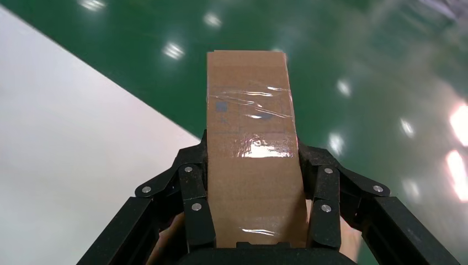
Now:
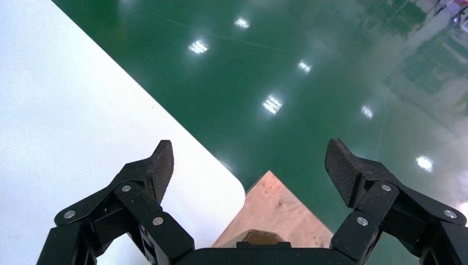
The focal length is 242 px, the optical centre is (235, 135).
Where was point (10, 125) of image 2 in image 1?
[51, 126]
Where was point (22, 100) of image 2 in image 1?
[54, 108]
